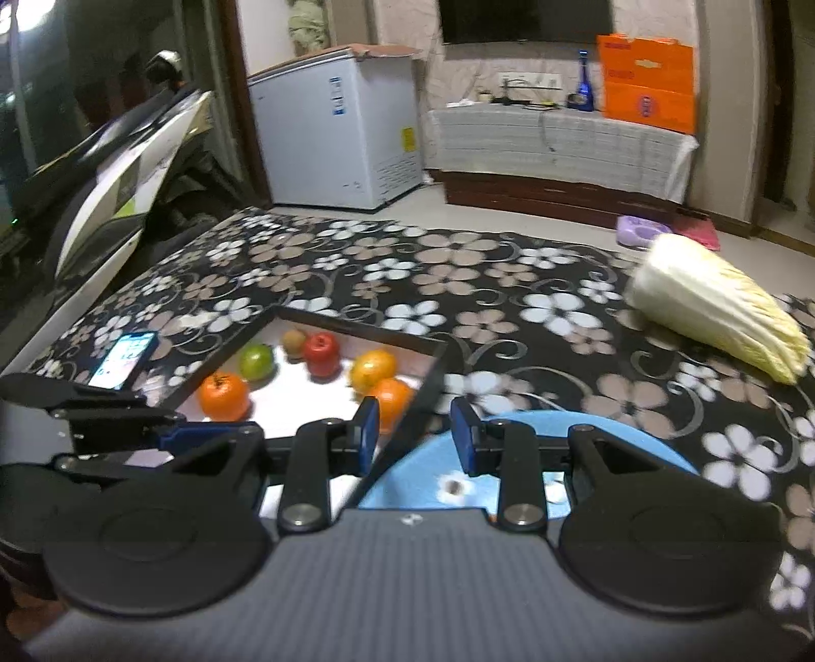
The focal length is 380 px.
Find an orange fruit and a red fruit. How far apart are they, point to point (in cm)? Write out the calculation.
Orange fruit: at (372, 366), depth: about 27.3 cm
Red fruit: at (321, 350), depth: about 29.4 cm
Offset in the image plane: about 4.4 cm
Depth offset = 29.4 - 27.3 = 2.1 cm
Total distance = sqrt(offset in the image plane^2 + depth offset^2) = sqrt(4.4^2 + 2.1^2) = 4.9 cm
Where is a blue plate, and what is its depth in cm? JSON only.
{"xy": [428, 479], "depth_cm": 20.2}
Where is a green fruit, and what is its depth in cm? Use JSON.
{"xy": [255, 357], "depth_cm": 30.1}
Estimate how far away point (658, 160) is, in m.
1.235
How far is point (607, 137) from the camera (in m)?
1.310
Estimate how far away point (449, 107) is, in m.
1.657
